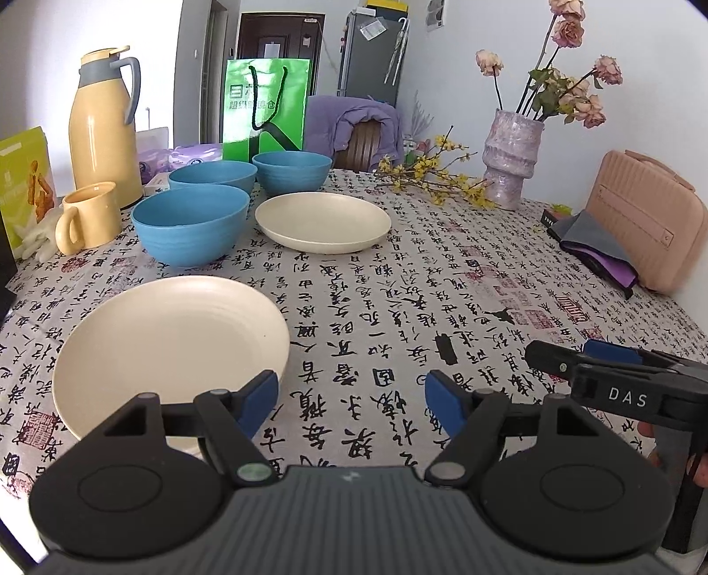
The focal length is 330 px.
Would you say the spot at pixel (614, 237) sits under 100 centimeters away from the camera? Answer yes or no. yes
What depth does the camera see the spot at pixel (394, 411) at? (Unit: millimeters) 241 millimeters
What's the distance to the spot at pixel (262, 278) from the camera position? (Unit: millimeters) 366 millimeters
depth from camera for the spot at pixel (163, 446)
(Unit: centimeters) 6.0 centimeters
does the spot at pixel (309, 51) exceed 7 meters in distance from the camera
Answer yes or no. no
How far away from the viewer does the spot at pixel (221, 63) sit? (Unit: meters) 3.189 meters
